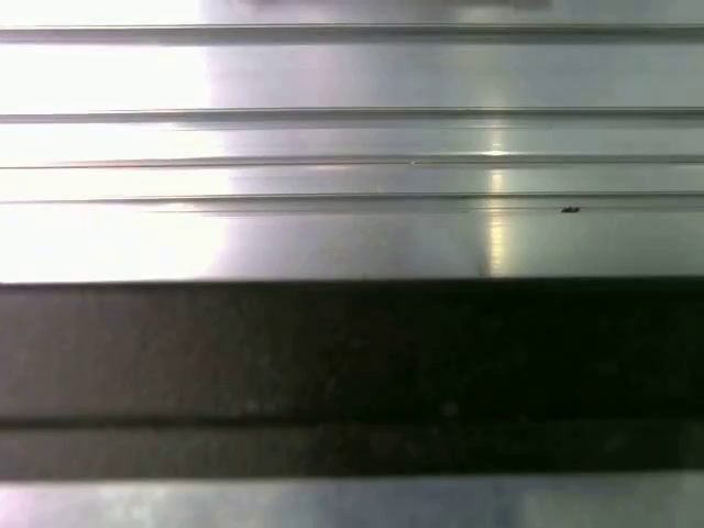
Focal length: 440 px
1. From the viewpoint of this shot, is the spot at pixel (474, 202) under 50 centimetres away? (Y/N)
Y
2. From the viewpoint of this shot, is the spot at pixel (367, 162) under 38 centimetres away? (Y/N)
Y
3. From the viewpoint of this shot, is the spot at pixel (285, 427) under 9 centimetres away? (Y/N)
N
